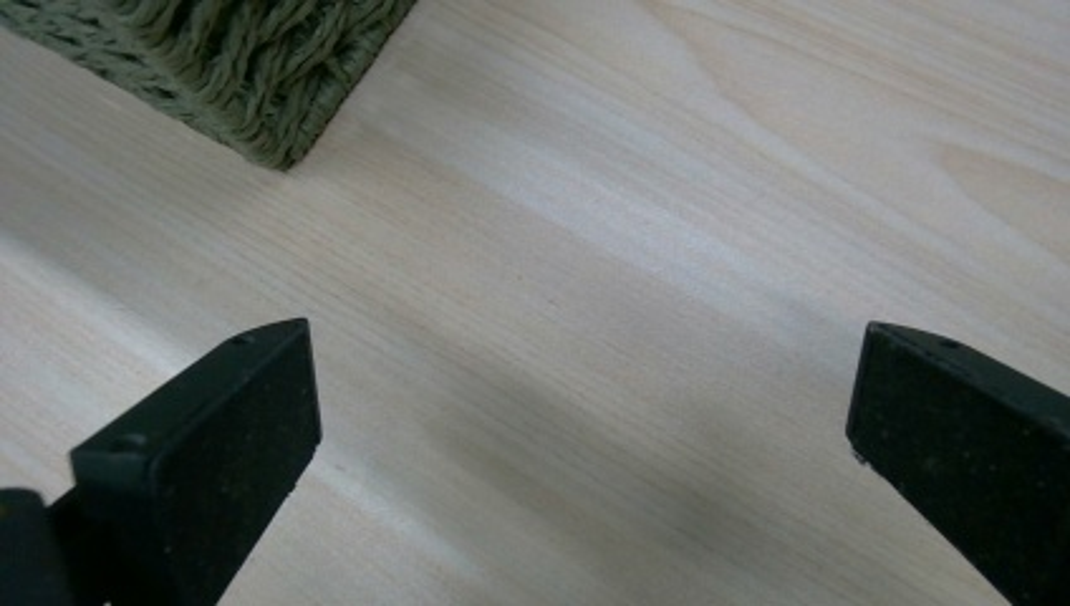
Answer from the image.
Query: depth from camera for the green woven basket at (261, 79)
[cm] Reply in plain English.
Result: In this image, the depth of the green woven basket at (261, 79) is roughly 11.9 centimetres.
